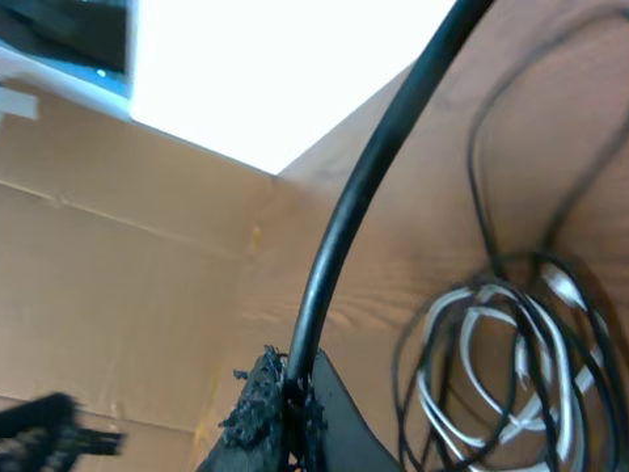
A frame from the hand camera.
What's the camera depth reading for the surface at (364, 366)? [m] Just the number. 0.43
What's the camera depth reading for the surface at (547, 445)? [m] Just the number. 0.25
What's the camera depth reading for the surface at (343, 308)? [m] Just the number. 0.51
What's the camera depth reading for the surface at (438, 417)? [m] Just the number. 0.33
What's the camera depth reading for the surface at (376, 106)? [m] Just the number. 0.61
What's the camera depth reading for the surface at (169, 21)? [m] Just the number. 0.59
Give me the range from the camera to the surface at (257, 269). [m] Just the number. 0.88
